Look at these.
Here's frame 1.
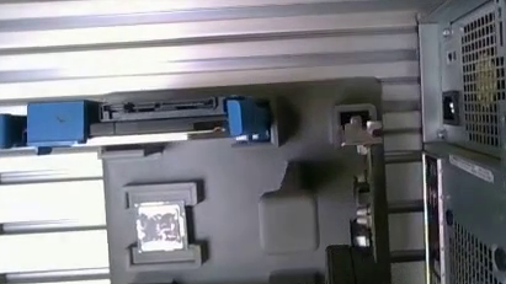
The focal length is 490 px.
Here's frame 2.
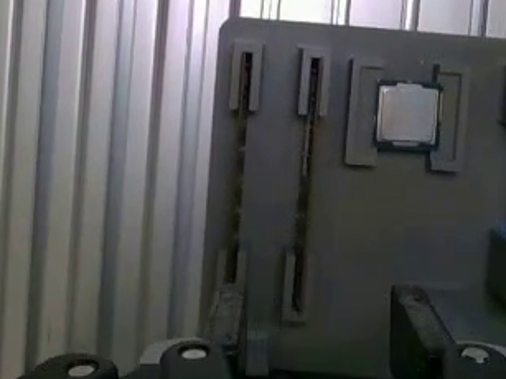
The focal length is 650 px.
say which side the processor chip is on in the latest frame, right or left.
right
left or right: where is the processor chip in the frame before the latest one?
left
